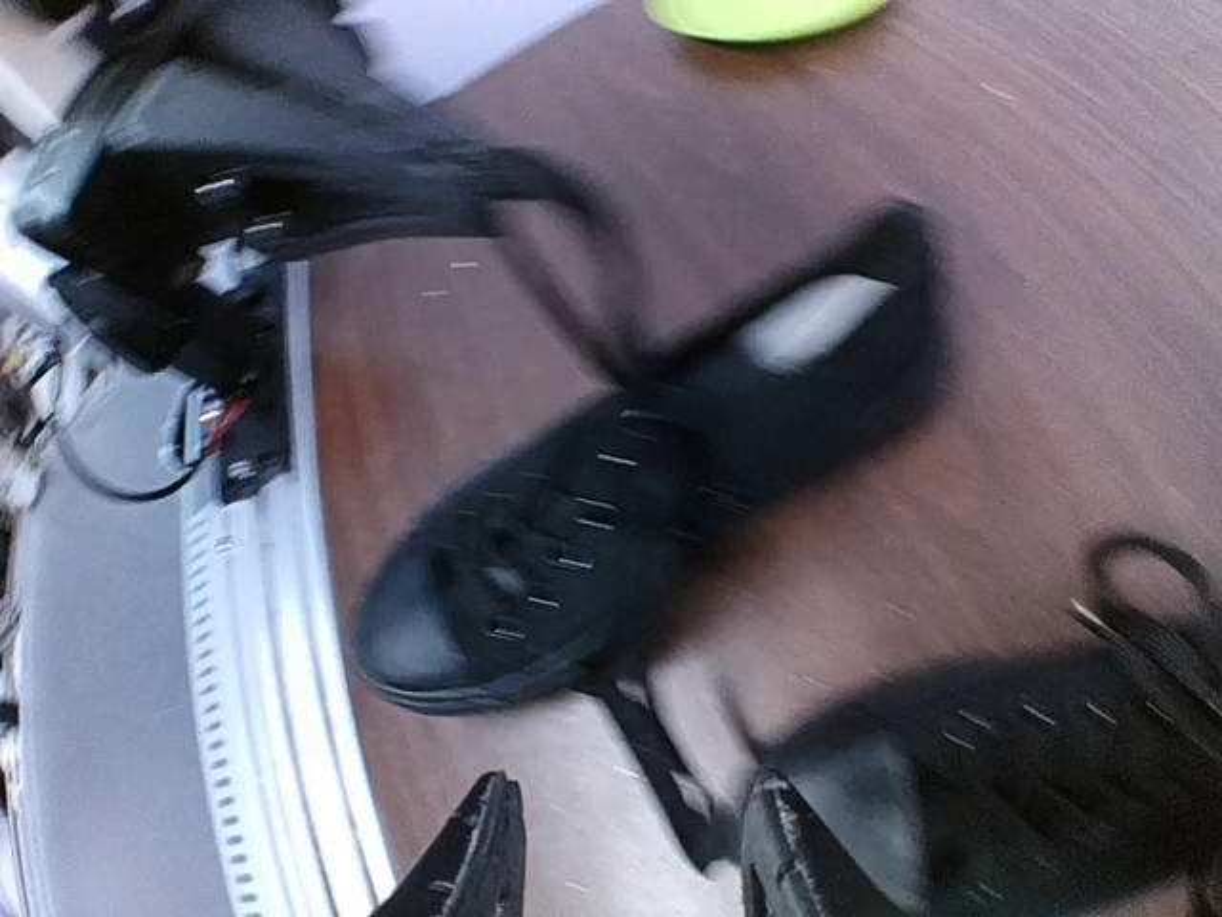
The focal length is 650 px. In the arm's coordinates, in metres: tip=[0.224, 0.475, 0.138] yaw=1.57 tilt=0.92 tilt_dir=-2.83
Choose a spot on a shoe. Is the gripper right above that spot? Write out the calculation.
Shoe: pixel (1045, 784)
Spot straight below the gripper: (768, 765)
Error right in the image ~ 0.080 m
Error up in the image ~ -0.013 m
Image right, in the arm's axes = (cos(yaw), sin(yaw)) = (cos(1.57), sin(1.57)) = (0.001, 1.000)
Image up, in the arm's axes = (-sin(yaw), cos(yaw)) = (-1.000, 0.001)
Move = error right * image right + error up * image up = 0.080 * (0.001, 1.000) + (-0.013) * (-1.000, 0.001) = (0.013, 0.080) m
Target = tip + move = (0.224, 0.475) + (0.013, 0.080) = (0.237, 0.555) m
Distance to move = sqrt(0.013**2 + 0.080**2) = 0.081 m
Lined up (within 0.02 m)? 0.081 >= 0.02, so no
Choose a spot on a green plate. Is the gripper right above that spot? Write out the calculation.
Green plate: pixel (787, 27)
Spot straight below the gripper: (768, 765)
Error right in the image ~ 0.065 m
Error up in the image ~ 0.353 m
Image right, in the arm's axes = (cos(yaw), sin(yaw)) = (cos(1.57), sin(1.57)) = (0.001, 1.000)
Image up, in the arm's axes = (-sin(yaw), cos(yaw)) = (-1.000, 0.001)
Move = error right * image right + error up * image up = 0.065 * (0.001, 1.000) + 0.353 * (-1.000, 0.001) = (-0.353, 0.065) m
Target = tip + move = (0.224, 0.475) + (-0.353, 0.065) = (-0.129, 0.540) m
Distance to move = sqrt((-0.353)**2 + 0.065**2) = 0.359 m
Lined up (within 0.02 m)? 0.359 >= 0.02, so no
